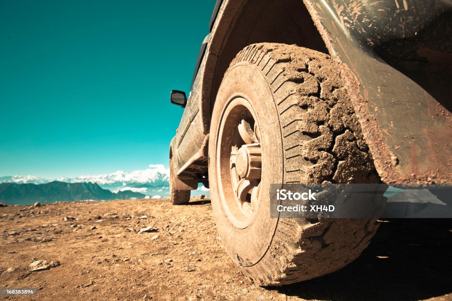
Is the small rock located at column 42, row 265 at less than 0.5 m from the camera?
no
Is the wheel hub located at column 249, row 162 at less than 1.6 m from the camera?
yes
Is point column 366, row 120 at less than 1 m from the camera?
yes
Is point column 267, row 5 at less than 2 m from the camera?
yes
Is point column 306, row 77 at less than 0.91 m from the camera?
yes
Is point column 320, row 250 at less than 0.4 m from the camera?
no
